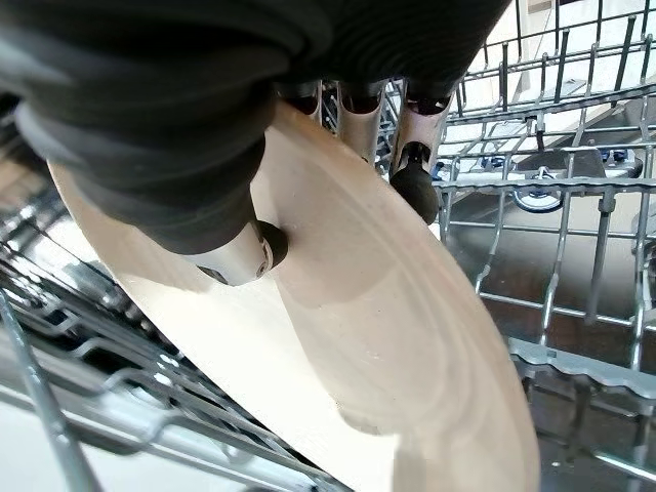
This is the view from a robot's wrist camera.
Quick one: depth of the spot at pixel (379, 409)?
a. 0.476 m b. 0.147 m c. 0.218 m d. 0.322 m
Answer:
b. 0.147 m
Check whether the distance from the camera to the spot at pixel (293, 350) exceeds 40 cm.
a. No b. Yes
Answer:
a. No
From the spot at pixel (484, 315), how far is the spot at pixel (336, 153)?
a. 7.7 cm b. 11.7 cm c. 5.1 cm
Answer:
c. 5.1 cm
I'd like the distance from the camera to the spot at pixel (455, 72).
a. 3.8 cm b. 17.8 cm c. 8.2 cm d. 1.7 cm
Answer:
c. 8.2 cm
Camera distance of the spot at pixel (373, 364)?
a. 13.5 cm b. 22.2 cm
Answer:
a. 13.5 cm
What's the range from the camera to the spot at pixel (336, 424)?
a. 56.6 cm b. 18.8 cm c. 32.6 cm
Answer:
b. 18.8 cm
